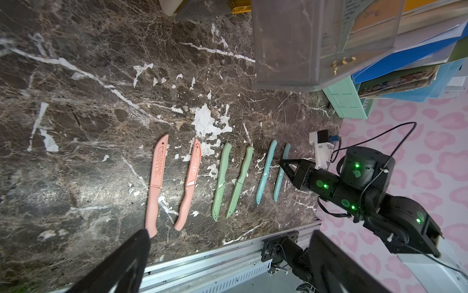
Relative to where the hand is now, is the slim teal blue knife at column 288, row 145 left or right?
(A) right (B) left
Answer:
A
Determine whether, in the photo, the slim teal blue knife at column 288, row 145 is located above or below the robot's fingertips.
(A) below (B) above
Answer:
B
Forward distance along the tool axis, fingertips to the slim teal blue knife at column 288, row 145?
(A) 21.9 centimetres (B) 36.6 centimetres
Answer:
B
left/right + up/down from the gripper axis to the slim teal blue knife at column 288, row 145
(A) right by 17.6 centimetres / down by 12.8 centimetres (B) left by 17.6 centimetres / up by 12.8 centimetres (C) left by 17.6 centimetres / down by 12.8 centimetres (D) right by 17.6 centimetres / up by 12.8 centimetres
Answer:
A
